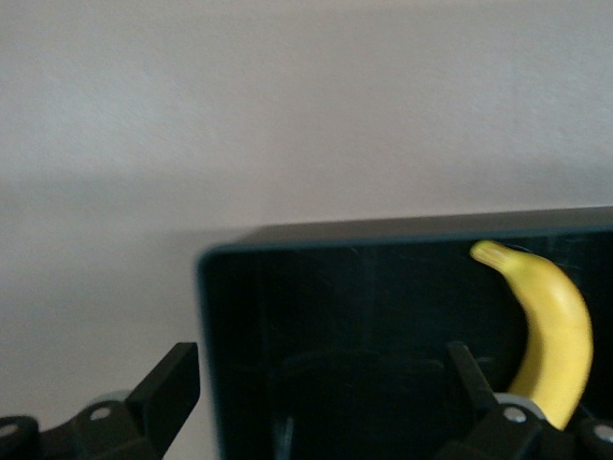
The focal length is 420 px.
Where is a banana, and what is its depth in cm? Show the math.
Location: (551, 377)
Edge pixels: (520, 252), (568, 422)
Apparent size = sqrt((568 - 520)^2 + (422 - 252)^2) = 177 px
Actual size ≈ 12.4 cm
Depth = focal length * actual size / apparent size = 420 * 12.4 / 177 = 29.4 cm
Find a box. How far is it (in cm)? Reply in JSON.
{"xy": [330, 318], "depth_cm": 32.4}
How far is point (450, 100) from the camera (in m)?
0.301
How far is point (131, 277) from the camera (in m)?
0.321
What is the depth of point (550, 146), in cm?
30.6
